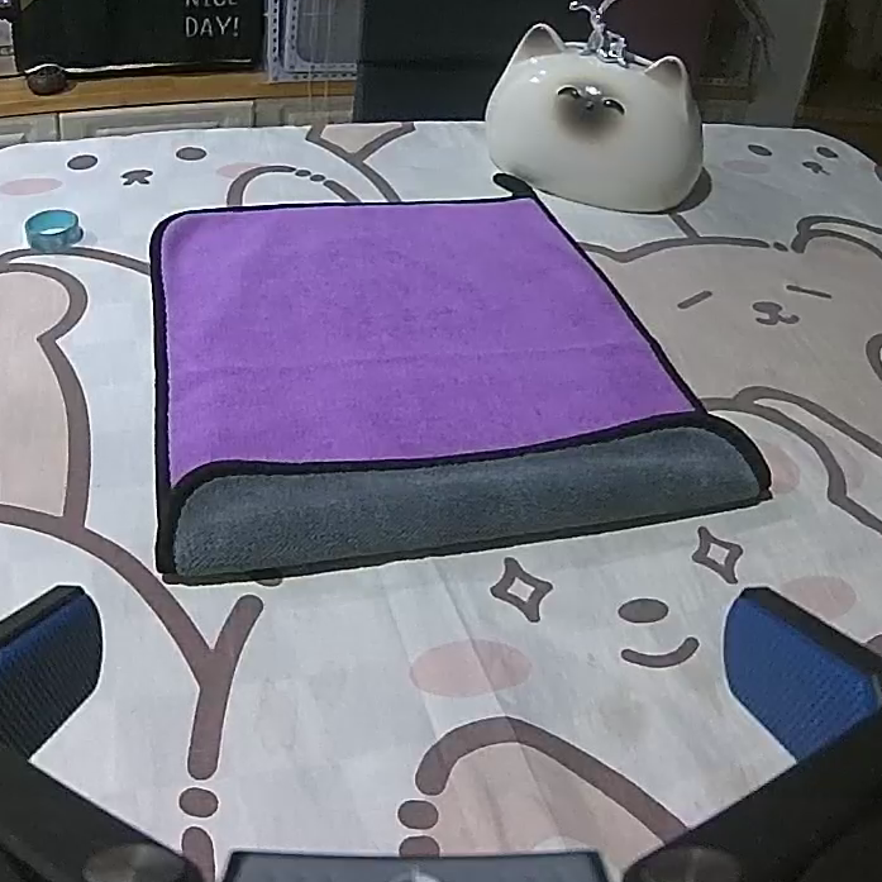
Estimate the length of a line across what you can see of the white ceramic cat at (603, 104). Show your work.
Real span ≈ 16.6 cm
Opposite edges: (513, 57), (700, 154)
Apparent span = √((700 − 513)² + (154 − 57)²) = 211 px
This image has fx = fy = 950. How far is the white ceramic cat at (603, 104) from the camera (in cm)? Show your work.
Depth = focal length × real span ÷ apparent span = 950 × 16.6 ÷ 211 = 74.7 cm
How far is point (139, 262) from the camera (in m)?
0.597
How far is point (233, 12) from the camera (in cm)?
215.8
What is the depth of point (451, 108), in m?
1.469
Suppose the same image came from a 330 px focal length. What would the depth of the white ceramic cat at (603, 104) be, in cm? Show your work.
Depth = focal length × real span ÷ apparent span = 330 × 16.6 ÷ 211 = 26.0 cm
